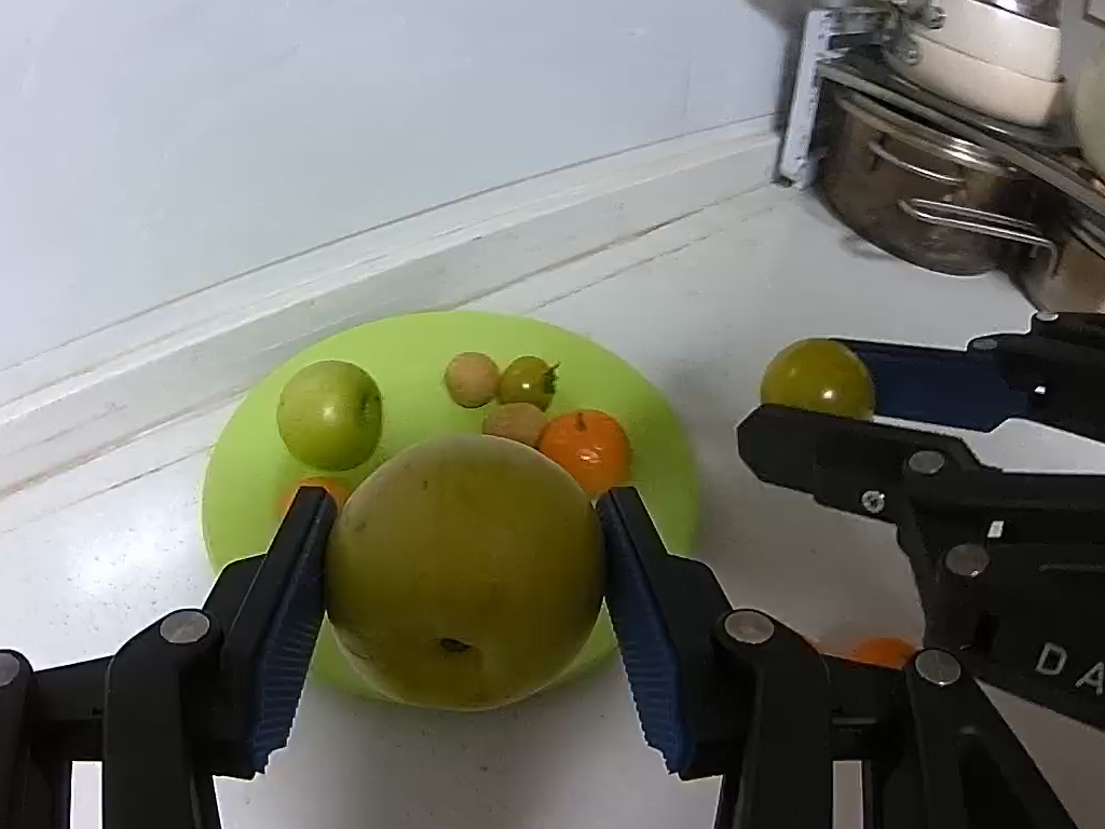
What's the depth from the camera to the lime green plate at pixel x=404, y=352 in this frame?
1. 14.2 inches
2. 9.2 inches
1. 14.2 inches
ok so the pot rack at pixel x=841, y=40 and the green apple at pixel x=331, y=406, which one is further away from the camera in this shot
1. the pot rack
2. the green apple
1. the pot rack
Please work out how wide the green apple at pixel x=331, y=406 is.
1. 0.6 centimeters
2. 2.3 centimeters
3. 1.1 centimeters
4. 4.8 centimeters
4. 4.8 centimeters
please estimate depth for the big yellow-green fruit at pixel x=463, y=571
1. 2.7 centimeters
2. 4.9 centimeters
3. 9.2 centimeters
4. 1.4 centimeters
3. 9.2 centimeters
